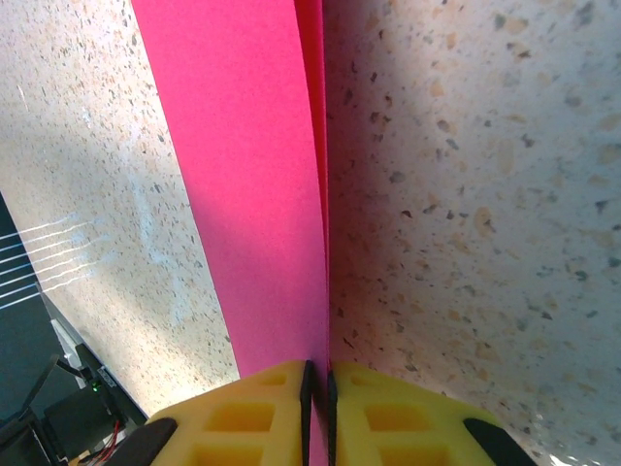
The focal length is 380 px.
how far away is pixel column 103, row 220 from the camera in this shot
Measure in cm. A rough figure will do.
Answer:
24
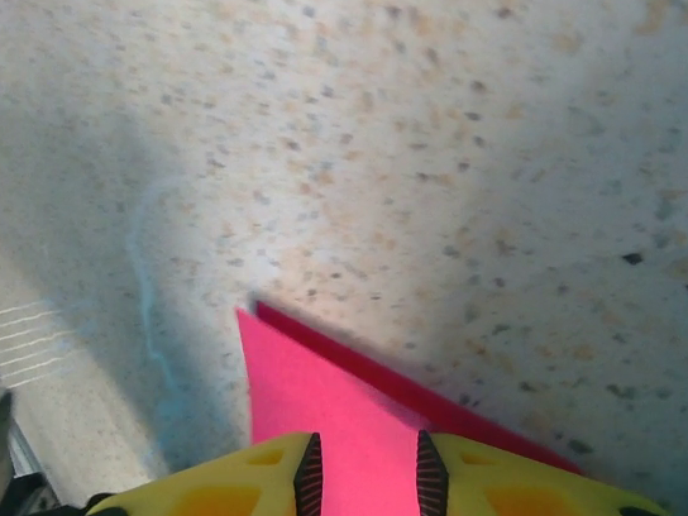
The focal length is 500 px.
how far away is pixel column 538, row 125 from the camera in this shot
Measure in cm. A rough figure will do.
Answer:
7
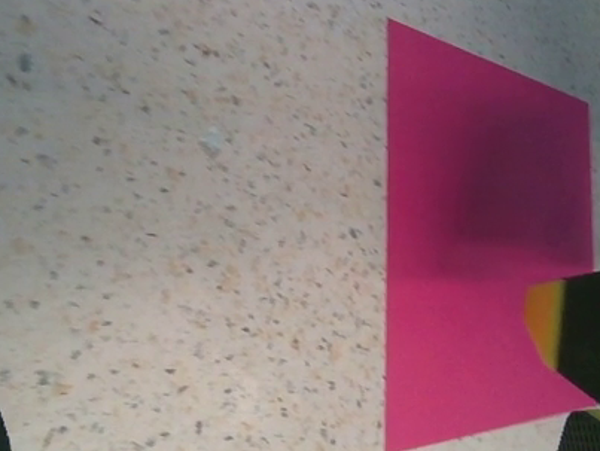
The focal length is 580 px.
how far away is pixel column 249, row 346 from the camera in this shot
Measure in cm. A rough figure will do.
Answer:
20
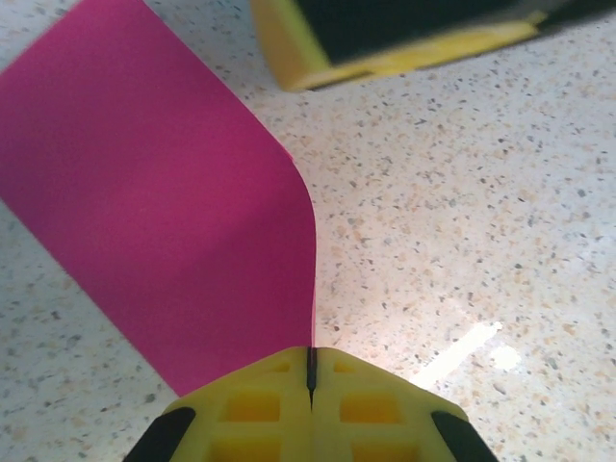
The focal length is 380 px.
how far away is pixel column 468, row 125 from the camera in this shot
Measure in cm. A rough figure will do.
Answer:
17
